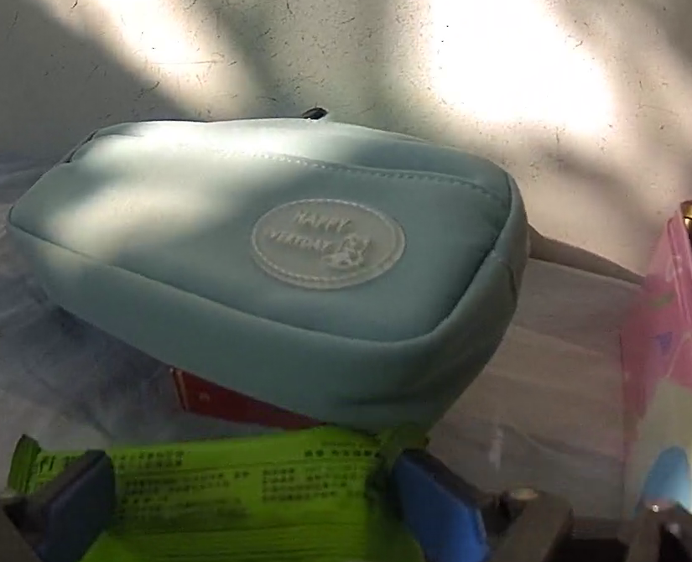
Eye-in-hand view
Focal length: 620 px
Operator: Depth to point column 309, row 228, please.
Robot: Approximately 0.196 metres
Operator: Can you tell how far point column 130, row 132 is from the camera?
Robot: Approximately 0.272 metres
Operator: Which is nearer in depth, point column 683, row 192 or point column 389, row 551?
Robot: Point column 389, row 551
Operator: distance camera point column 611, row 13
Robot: Approximately 0.245 metres
